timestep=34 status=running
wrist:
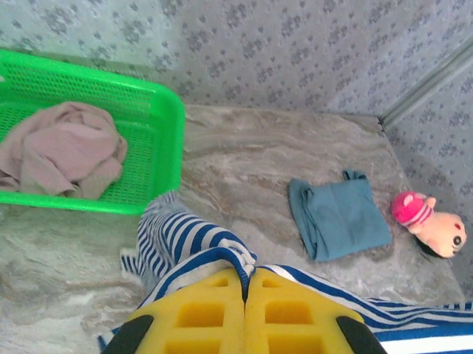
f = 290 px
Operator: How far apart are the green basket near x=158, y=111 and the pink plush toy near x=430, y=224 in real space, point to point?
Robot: ~65.7cm
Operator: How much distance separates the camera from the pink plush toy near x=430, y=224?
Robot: ~66.7cm
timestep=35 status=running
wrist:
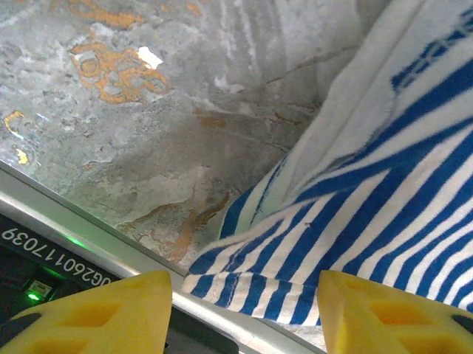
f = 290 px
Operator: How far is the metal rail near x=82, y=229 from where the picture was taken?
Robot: ~11.1cm
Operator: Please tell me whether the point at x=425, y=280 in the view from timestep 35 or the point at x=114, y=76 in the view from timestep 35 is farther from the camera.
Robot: The point at x=425, y=280 in the view from timestep 35
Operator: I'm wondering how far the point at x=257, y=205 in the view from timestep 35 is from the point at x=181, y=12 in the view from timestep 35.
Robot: ~5.4cm
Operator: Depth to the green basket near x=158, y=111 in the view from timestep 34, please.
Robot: ~57.9cm
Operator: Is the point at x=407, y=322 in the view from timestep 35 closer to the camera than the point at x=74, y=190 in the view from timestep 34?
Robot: Yep
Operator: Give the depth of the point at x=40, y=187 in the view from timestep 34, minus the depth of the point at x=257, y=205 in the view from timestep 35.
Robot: 34.9cm
